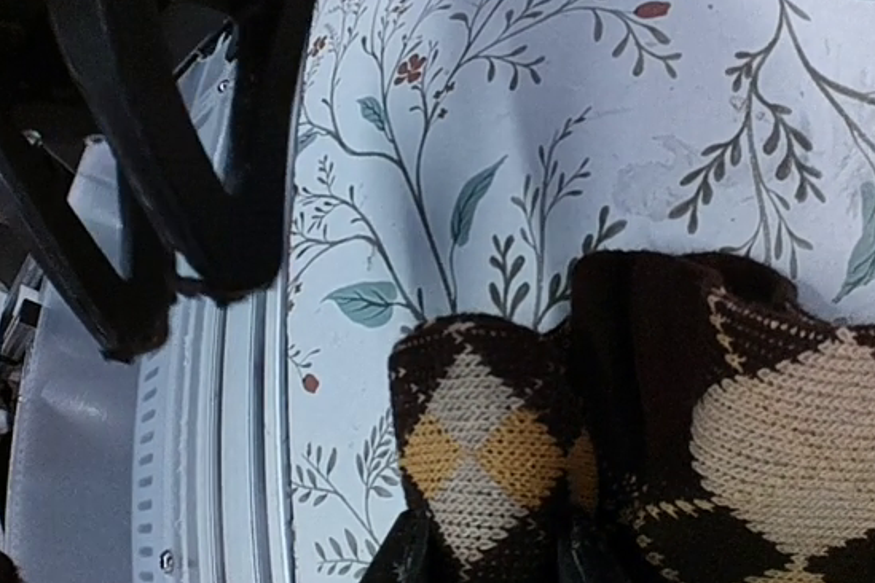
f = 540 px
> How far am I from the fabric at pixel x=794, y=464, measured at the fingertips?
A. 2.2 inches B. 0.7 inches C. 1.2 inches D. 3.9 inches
A
